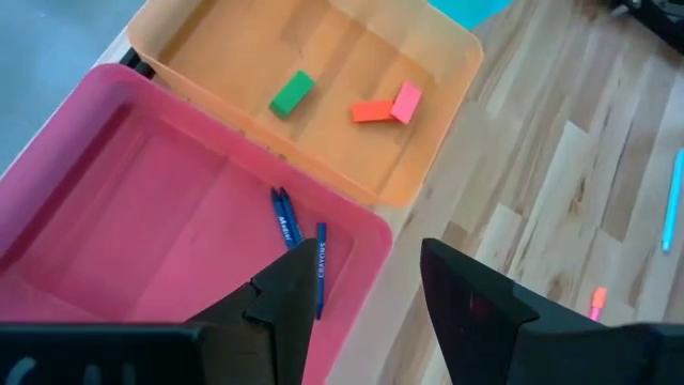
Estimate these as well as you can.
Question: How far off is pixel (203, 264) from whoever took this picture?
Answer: It's about 11.8 in away.

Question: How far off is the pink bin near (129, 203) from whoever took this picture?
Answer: It's about 11.5 in away.

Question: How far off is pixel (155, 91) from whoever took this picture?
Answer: It's about 10.0 in away.

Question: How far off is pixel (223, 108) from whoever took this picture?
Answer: It's about 10.5 in away.

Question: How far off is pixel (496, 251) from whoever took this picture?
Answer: It's about 14.7 in away.

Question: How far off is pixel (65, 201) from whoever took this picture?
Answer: It's about 11.0 in away.

